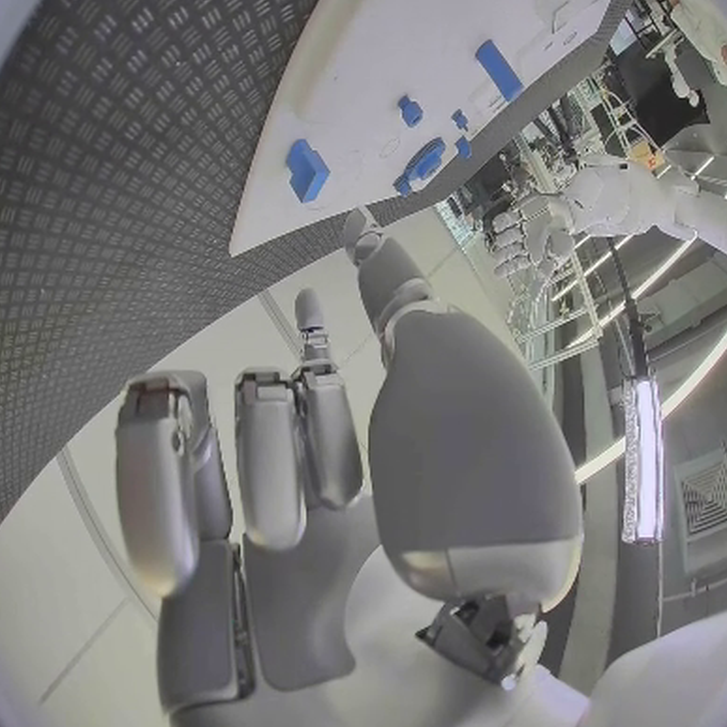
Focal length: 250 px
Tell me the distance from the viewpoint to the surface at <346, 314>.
around 108.8 centimetres
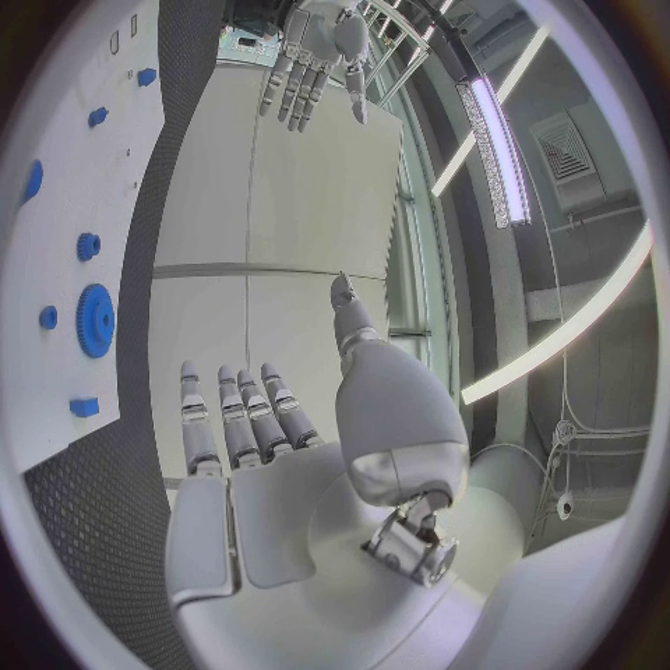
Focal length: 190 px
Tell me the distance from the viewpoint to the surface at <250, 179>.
around 79.3 centimetres
